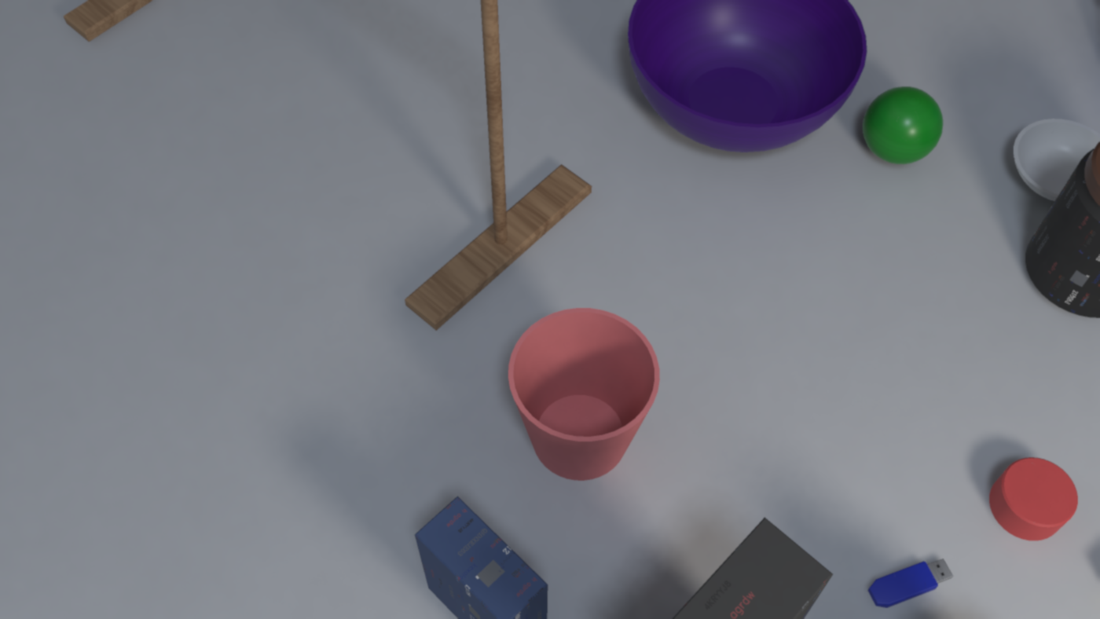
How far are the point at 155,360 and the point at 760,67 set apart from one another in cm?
50.4

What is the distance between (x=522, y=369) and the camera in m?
0.70

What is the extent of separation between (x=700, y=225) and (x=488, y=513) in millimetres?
265

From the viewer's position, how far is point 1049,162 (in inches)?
34.36

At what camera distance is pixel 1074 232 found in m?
0.76

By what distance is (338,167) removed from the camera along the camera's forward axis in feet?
2.86

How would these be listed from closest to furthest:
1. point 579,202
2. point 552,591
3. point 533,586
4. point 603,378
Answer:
point 533,586
point 552,591
point 603,378
point 579,202

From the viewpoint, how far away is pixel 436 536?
24.58 inches

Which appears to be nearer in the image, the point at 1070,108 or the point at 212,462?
the point at 212,462

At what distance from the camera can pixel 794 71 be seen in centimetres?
90.7

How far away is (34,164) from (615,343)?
1.540 ft

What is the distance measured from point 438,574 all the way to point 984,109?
0.56 m

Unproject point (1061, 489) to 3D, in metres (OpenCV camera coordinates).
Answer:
(0.313, 0.110, 0.713)

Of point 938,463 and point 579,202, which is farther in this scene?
point 579,202

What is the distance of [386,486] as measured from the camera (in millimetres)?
738

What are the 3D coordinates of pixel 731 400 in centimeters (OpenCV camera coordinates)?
(12.0, 6.0, 77.2)

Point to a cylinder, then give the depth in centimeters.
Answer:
(1033,499), 70.9 centimeters

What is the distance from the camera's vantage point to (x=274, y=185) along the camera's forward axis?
86.1cm

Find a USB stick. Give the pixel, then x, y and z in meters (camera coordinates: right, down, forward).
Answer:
[908,583], at (0.215, 0.164, 0.700)
